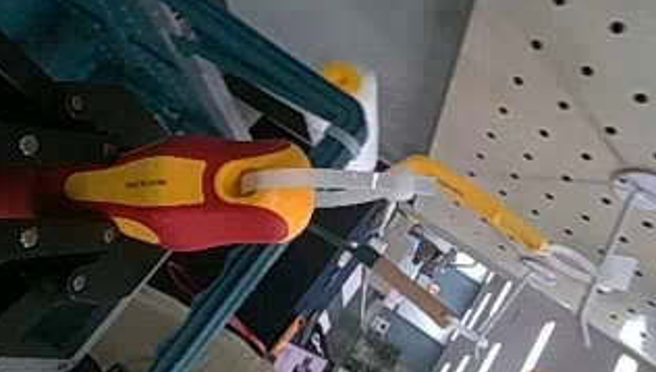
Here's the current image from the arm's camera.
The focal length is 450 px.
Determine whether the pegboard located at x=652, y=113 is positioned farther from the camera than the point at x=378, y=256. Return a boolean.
false
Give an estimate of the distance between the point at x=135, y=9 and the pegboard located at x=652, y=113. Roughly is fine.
They're about 10 inches apart.
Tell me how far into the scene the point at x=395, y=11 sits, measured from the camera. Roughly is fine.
Close to 13 inches.
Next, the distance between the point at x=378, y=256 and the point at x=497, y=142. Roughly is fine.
About 7 inches, straight-line.
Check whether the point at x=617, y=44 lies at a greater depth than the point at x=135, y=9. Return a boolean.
false
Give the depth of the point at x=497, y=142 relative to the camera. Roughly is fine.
Close to 12 inches.
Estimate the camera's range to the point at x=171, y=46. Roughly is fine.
The camera is 10 inches from the point at x=171, y=46.
